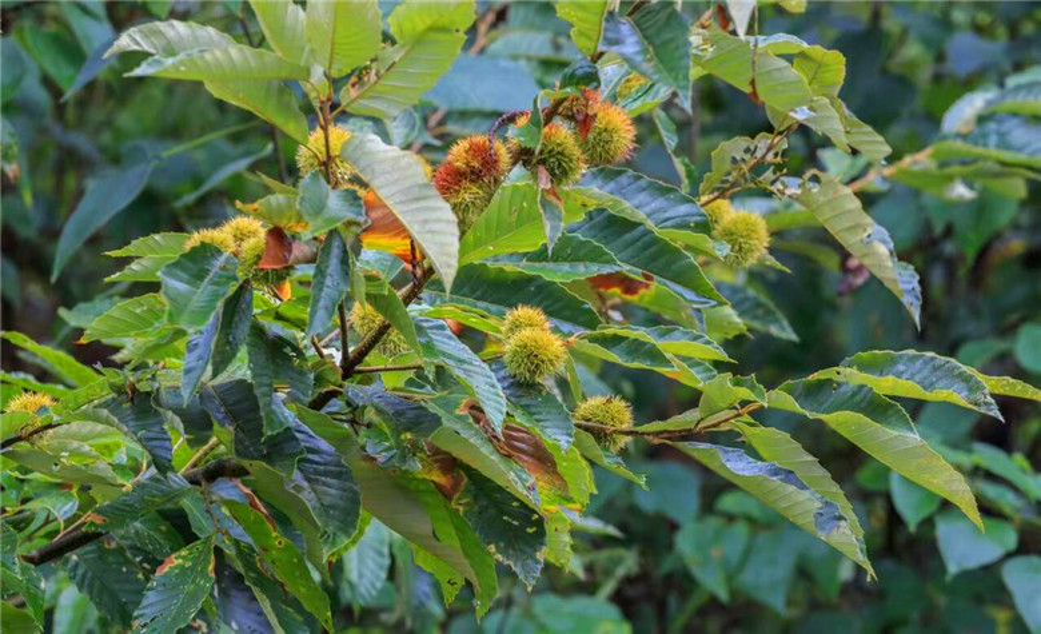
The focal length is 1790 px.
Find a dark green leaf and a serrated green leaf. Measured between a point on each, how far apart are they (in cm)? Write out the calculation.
Dark green leaf: pixel (513, 292), depth ≈ 118.4 cm
Serrated green leaf: pixel (876, 433), depth ≈ 111.2 cm
Gap across the image ≈ 24.2 cm
Depth gap = 118.4 - 111.2 = 7.2 cm
Distance = sqrt(gap across the image^2 + depth gap^2) = sqrt(24.2^2 + 7.2^2) = 25.2 cm
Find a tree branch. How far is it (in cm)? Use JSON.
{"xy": [94, 535], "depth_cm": 125.6}
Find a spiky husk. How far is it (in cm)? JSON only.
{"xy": [471, 176], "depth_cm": 112.7}
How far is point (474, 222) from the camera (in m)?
1.117
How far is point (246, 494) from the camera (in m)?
1.188
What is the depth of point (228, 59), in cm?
102.0
